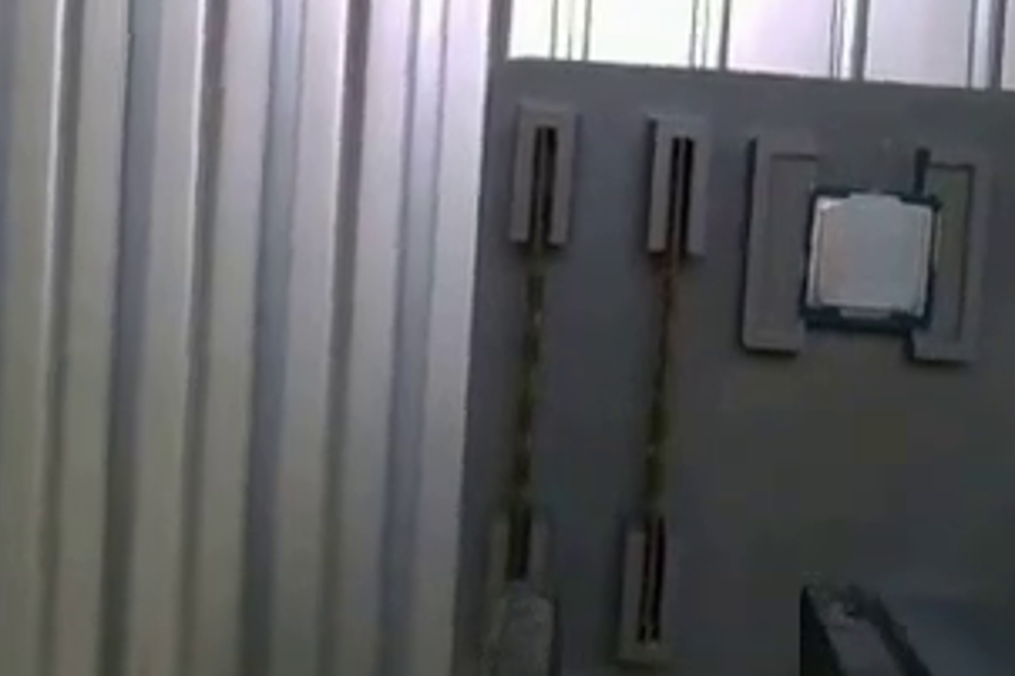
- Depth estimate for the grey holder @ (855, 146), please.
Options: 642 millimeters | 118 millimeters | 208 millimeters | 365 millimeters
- 365 millimeters
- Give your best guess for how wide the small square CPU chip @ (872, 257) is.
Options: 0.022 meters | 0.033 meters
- 0.033 meters
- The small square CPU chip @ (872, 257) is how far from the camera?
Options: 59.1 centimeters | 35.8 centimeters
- 35.8 centimeters
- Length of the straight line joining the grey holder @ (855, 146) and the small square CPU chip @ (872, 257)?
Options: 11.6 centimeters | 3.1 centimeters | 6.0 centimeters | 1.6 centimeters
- 3.1 centimeters
